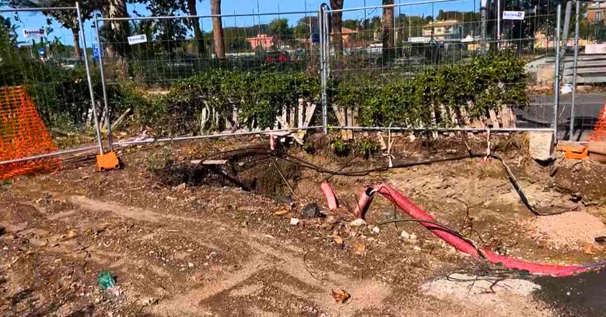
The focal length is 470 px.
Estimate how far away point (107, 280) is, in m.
4.309
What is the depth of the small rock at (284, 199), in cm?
777.0
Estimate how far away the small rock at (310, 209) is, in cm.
621.5
